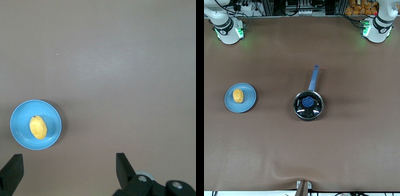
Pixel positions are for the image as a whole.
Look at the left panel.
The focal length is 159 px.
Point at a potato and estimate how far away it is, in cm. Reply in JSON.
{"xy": [39, 127], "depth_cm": 57.0}
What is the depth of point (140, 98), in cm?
61.6
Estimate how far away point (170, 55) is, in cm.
59.7
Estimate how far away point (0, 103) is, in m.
0.617
